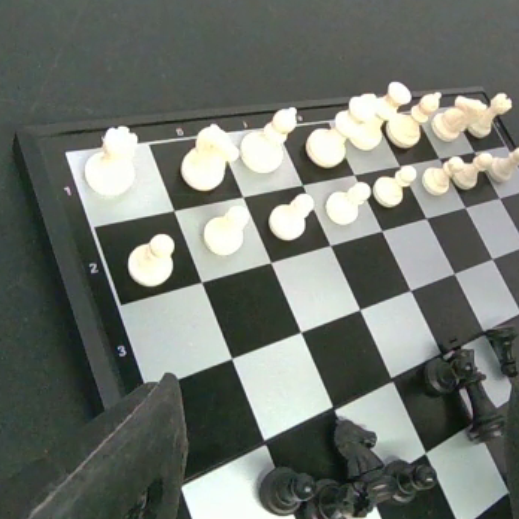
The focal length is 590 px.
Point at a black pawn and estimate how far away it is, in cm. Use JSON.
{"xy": [287, 489], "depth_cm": 19.8}
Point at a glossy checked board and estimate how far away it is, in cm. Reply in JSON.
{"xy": [284, 337], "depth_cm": 23.2}
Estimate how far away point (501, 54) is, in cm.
45.0
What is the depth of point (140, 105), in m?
0.267
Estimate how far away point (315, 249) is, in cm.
25.8
